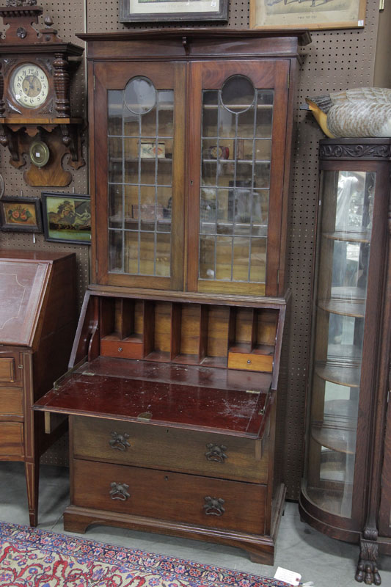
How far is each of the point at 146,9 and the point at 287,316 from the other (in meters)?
1.70

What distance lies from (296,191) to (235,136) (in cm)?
50

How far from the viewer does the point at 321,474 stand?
2916 millimetres

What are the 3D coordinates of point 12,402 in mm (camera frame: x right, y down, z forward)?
(-908, 539, 2922)

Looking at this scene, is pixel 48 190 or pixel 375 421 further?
pixel 48 190

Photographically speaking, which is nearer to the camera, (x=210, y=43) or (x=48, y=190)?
(x=210, y=43)

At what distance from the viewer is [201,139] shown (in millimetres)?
2752

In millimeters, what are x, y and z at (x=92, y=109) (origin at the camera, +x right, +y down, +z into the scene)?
(-496, -887, 2850)

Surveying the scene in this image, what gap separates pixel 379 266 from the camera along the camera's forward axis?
2.59 metres

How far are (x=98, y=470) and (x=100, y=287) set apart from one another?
904 millimetres

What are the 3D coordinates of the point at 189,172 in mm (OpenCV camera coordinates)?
(-28, -574, 2789)

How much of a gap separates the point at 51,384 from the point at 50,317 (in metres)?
0.37

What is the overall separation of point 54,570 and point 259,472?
1.05 metres

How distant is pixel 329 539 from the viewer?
301 cm

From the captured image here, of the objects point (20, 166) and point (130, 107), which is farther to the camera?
point (20, 166)

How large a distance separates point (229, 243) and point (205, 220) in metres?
0.16

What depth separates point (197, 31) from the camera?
259cm

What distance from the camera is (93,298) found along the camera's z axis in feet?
9.93

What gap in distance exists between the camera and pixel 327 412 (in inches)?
114

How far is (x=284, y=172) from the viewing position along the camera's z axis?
8.84 ft

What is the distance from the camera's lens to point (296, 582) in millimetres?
2652
